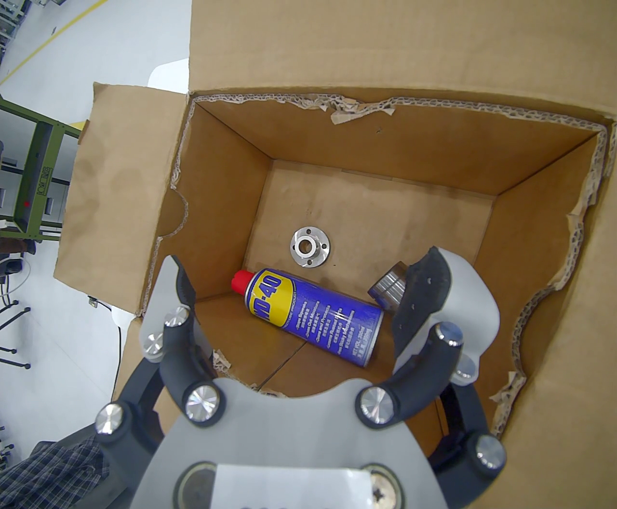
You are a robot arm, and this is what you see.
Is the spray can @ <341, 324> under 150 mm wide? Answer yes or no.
Yes.
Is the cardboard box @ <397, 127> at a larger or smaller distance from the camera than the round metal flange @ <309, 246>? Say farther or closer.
Closer.
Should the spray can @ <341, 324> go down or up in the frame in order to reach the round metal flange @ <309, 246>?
Up.
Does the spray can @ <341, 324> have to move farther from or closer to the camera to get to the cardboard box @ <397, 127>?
Closer.
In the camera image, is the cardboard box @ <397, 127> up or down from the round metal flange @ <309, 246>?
Up.
